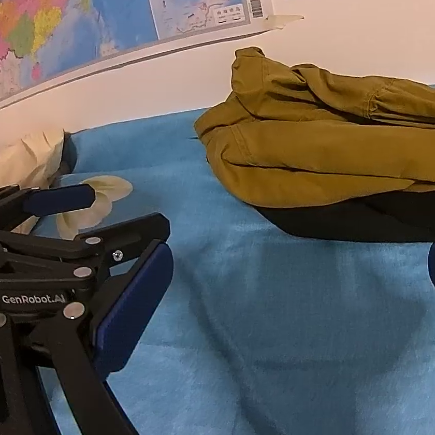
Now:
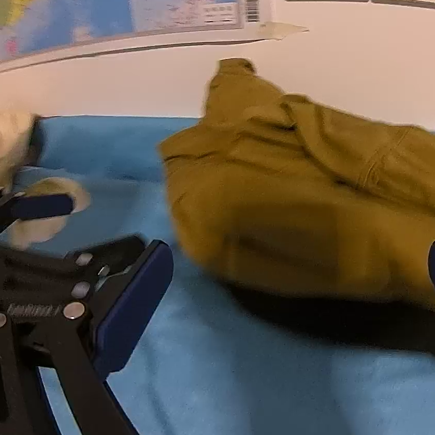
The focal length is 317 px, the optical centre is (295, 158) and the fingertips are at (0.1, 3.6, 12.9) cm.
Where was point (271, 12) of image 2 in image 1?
[271, 7]
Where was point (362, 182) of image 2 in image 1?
[365, 111]
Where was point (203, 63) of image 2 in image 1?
[221, 58]
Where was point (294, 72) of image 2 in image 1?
[295, 53]
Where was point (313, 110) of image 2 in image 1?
[318, 72]
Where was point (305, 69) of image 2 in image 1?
[306, 48]
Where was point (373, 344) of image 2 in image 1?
[396, 241]
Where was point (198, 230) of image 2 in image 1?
[240, 173]
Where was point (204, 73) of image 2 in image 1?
[223, 66]
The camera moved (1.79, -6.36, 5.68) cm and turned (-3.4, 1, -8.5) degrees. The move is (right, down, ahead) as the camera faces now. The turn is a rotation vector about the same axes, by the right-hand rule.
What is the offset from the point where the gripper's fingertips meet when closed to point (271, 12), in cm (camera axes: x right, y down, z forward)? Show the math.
Same point in image 1: (271, 7)
Lens distortion: too large to triangulate
Depth: about 28.2 cm
Right of the camera: about -2.3 cm
Down from the camera: about -14.1 cm
Offset = (right, down, depth) - fingertips = (-2.3, -14.1, 28.2) - (0.1, 3.6, 12.9) = (-2.4, -17.7, 15.3) cm
Would closing now pinch that exact spot? no
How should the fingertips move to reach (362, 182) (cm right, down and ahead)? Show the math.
Same point in image 1: (365, 111)
Lens distortion: small
Corrected for the turn = (365, 111) rotated by (3.4, -1, 8.5) degrees = (367, 102)
Disparity in y = 102 - 182 = -80 px
Pixels from centre = 102 - 158 = -56 px
Depth = (focal length * move down - pixels from centre * move ahead) / disparity = (317 * (-6.36) - (-56) * 5.68) / (-80) = (-2016.12 - (-318.08)) / (-80) = -1698.04 / (-80) = 21.2 cm
Right of the camera = (x - centre x) * depth / focal length = (362 - 295) * 21.2 / 317 = 4.5 cm
Down from the camera = (y - centre y) * depth / focal length = (182 - 158) * 21.2 / 317 = 1.6 cm
Offset = (right, down, depth) - fingertips = (4.5, 1.6, 21.2) - (0.1, 3.6, 12.9) = (4.4, -2.0, 8.3) cm
Would closing now pinch that exact spot? no
